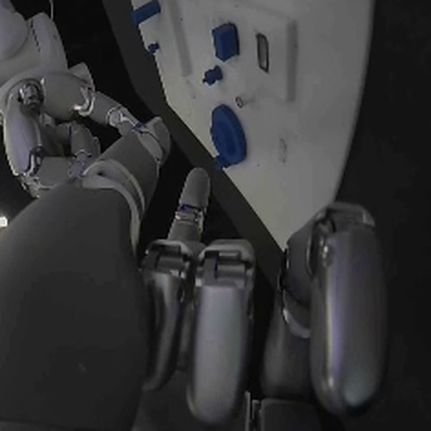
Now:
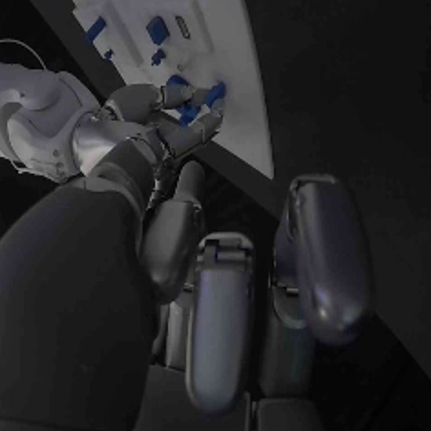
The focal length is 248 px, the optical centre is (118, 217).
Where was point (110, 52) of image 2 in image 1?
[156, 45]
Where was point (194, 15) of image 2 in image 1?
[285, 43]
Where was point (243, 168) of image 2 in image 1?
[271, 245]
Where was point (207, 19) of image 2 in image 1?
[300, 56]
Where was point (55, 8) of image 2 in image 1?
out of view
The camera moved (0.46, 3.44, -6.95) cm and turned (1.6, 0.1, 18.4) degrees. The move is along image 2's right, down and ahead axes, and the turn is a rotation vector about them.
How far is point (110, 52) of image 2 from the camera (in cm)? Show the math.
Same point in image 1: (156, 45)
Lens distortion: too large to triangulate
Depth ≈ 41.9 cm
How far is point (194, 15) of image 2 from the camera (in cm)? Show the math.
Same point in image 1: (285, 43)
Lens distortion: too large to triangulate
Depth ≈ 19.7 cm
